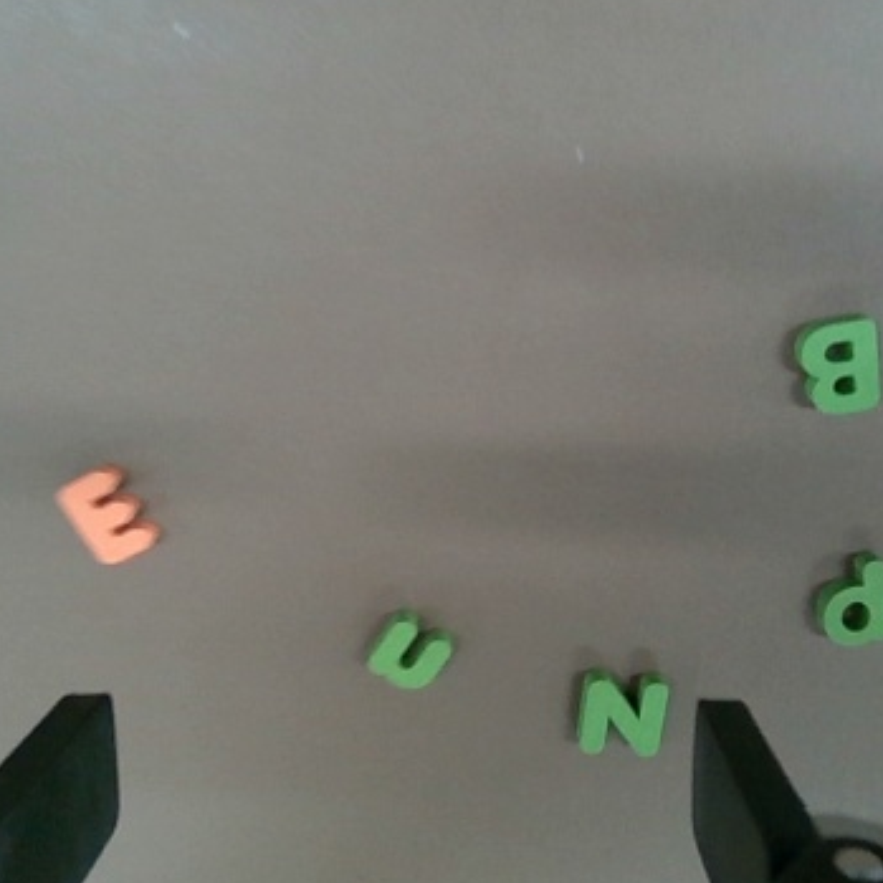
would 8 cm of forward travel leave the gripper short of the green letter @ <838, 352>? Yes.
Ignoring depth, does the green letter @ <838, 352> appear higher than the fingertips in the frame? Yes.
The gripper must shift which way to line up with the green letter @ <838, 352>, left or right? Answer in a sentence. Aligning the TCP with the green letter @ <838, 352> requires a shift to the right.
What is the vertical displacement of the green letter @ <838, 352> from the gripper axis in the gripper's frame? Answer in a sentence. Measured in the wrist cam image, the green letter @ <838, 352>'s vertical distance from the end effector's aim line is 5.8 cm up.
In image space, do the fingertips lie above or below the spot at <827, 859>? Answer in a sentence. The fingertips appear above the spot at <827, 859> in the shot.
